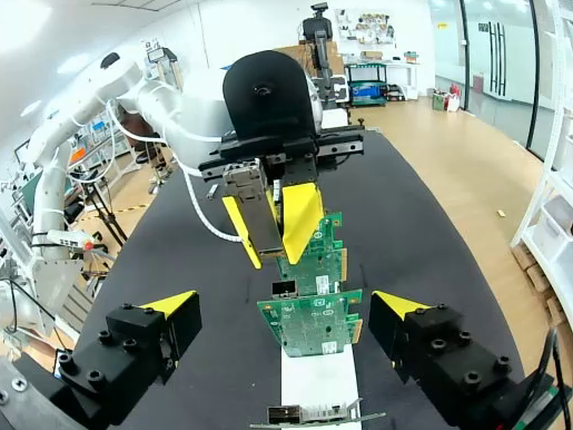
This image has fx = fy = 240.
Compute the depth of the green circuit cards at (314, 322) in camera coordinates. It's roughly 15.2 cm from the lens.
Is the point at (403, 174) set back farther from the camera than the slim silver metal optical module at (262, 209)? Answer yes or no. yes
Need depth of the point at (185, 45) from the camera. It's roughly 284.5 cm from the lens.
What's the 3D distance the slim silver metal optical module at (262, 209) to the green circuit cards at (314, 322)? It's about 9.9 cm.
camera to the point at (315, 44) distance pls Roughly 160.4 cm.
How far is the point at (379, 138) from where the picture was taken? About 61.5 cm.
